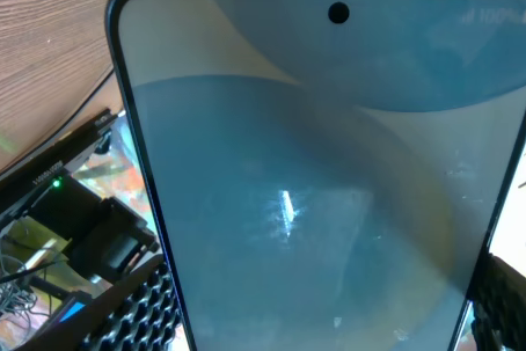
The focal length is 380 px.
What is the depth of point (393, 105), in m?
0.071
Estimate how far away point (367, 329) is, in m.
0.098
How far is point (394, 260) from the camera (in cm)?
8.8
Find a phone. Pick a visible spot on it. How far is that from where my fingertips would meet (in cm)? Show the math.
Where the fingertips would meet: pixel (311, 276), depth: about 9.5 cm
Phone: pixel (333, 90), depth: about 7.0 cm
Ahead = object depth - fingertip depth = 7.0 - 9.5 = -2.5 cm
Right of the fingertips: about 0.4 cm
Down from the fingertips: about -4.3 cm
Straight-line distance = sqrt(ahead^2 + right^2 + down^2) = sqrt((-2.5)^2 + 0.4^2 + (-4.3)^2) = 5.0 cm
